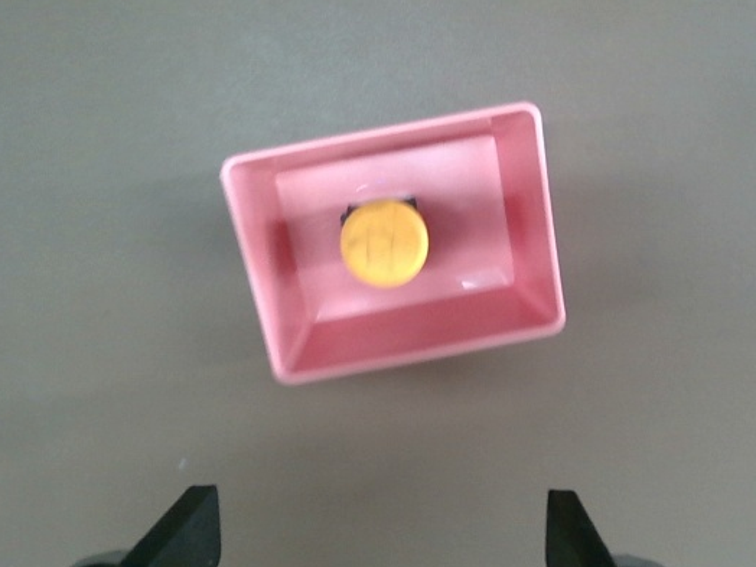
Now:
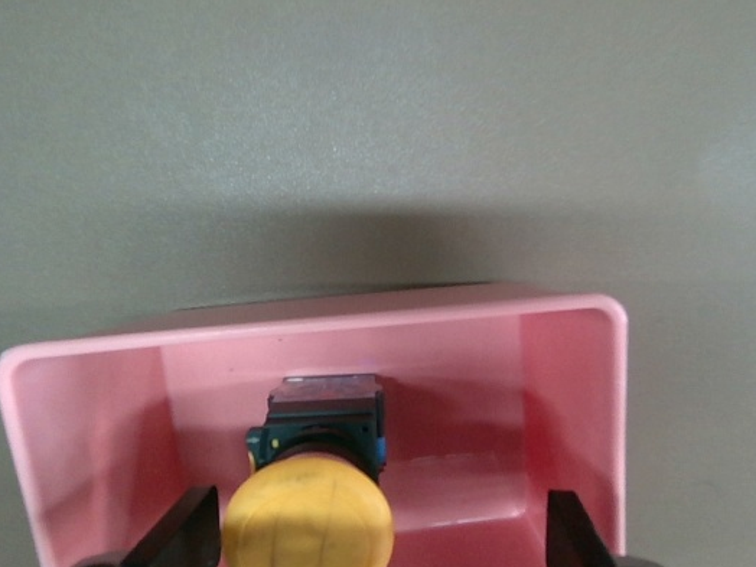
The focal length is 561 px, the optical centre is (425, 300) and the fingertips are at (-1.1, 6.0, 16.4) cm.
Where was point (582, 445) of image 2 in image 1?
[532, 208]
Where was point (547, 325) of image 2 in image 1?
[504, 129]
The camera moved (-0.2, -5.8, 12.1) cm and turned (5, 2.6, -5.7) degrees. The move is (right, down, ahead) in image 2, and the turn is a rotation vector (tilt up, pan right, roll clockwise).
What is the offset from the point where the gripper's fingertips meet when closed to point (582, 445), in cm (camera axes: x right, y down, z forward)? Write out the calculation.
Same point in image 1: (532, 208)
Lens distortion: small
Without the rotation = (532, 208) rotated by (-5, -2.6, 5.7) degrees = (511, 268)
Parallax in y = 268 − 445 = -177 px
Pixels from centre = 268 − 300 = -32 px
Depth = (focal length × move down − pixels from centre × move ahead) / parallax = (561 × (-5.8) − (-32) × 12.1) / (-177) = (-3253.8 − (-387.2)) / (-177) = -2866.6 / (-177) = 16.2 cm
Right of the camera = (x − centre x) × depth / focal length = (582 − 425) × 16.2 / 561 = 4.5 cm
Down from the camera = (y − centre y) × depth / focal length = (445 − 300) × 16.2 / 561 = 4.2 cm
Offset = (right, down, depth) − fingertips = (4.5, 4.2, 16.2) − (-1.1, 6.0, 16.4) = (5.6, -1.8, -0.2) cm
Would closing now pinch that exact spot? no
